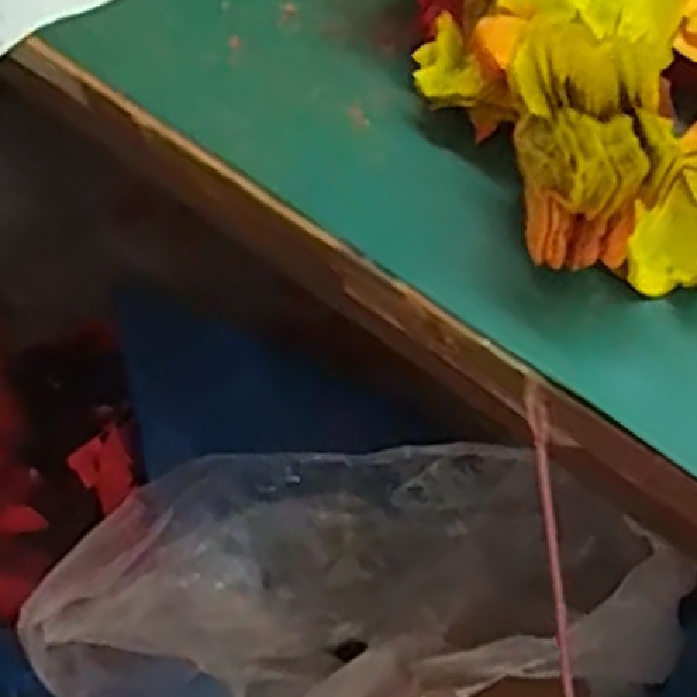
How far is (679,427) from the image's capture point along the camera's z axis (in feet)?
1.367

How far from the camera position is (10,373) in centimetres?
109.7

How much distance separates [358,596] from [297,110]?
35.2 centimetres

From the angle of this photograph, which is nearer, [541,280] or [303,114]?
[541,280]

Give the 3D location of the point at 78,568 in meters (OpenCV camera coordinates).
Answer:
(-0.188, 0.152, 0.736)

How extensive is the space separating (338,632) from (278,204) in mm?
356

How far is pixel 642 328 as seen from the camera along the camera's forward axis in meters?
0.441

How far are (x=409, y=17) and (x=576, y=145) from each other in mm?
195

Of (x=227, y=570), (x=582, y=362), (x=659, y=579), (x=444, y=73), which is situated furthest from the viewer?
(x=227, y=570)

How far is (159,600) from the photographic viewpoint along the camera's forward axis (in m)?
0.731

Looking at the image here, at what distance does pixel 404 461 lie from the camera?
0.778m

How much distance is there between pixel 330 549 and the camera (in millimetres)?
740

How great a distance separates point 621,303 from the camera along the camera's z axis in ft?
1.456

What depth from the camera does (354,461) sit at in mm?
781

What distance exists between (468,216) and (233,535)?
1.128 feet

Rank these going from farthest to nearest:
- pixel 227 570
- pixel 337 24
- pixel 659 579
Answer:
pixel 227 570 > pixel 659 579 > pixel 337 24

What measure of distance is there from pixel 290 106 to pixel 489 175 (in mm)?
106

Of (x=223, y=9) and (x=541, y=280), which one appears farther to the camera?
(x=223, y=9)

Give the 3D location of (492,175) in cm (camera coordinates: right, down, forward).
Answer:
(6.8, -8.2, 49.4)

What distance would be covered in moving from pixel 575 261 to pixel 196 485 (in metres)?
0.408

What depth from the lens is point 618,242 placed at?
0.427 metres

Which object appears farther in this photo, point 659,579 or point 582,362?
point 659,579

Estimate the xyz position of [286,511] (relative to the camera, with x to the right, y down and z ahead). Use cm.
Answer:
(-4.4, 11.6, 75.9)
